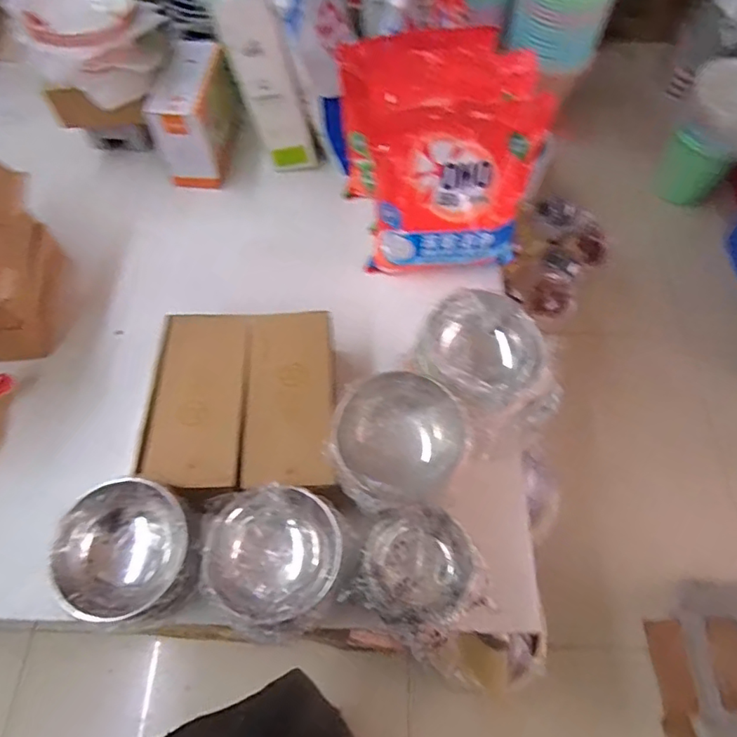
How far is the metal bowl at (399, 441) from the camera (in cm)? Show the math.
Edge pixels: (397, 371), (397, 505)
True size ≈ 17.3 cm
Size in the image = 505 − 371 = 134 px
Focal length ≈ 540 px
Distance from the camera = focal length × true size ÷ size in the image = 540 × 17.3 ÷ 134 = 69.7 cm
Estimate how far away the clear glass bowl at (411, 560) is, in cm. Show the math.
Edge pixels: (418, 506), (418, 631)
True size ≈ 14.3 cm
Size in the image = 631 − 506 = 125 px
Distance from the camera = focal length × true size ÷ size in the image = 540 × 14.3 ÷ 125 = 61.8 cm
